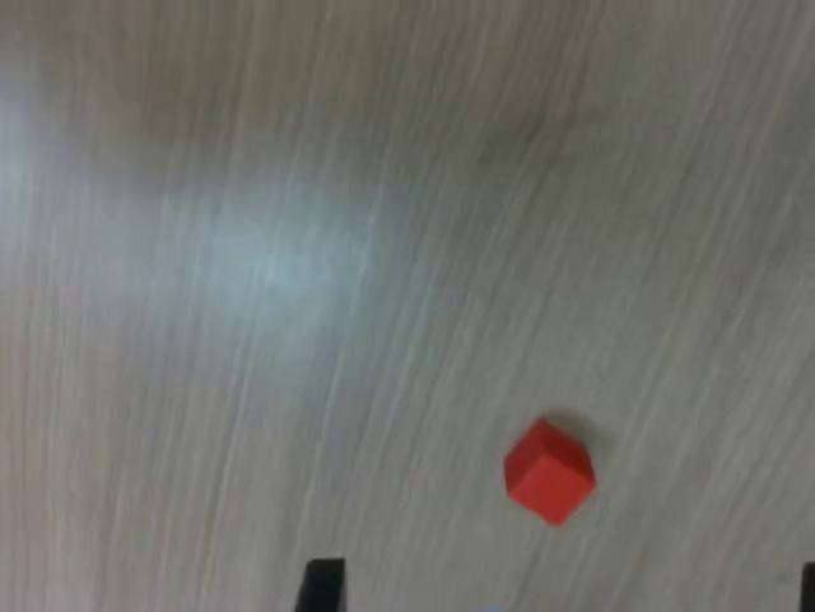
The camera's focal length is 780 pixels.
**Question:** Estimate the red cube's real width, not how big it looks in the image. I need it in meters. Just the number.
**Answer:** 0.033

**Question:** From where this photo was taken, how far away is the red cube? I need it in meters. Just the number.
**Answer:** 0.303

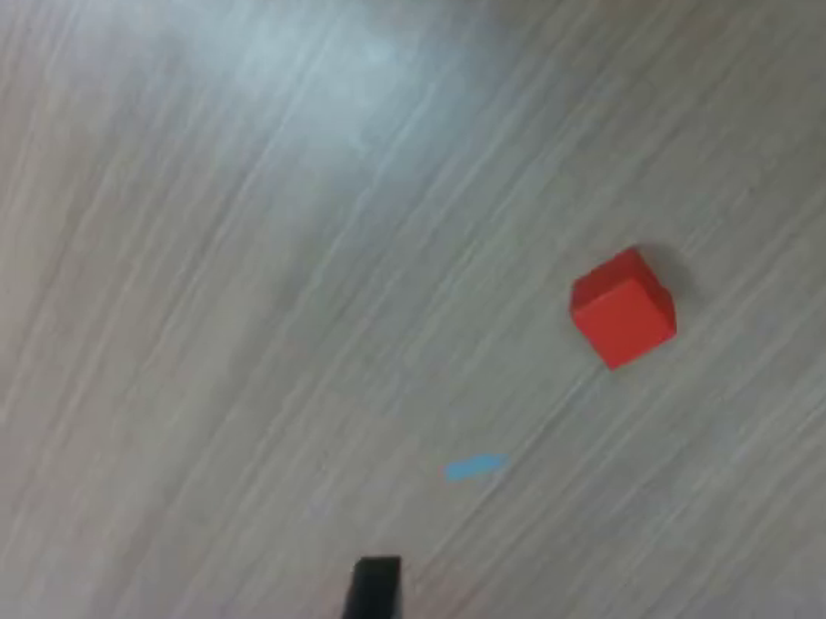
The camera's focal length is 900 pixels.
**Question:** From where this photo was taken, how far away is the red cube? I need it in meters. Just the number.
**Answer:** 0.289

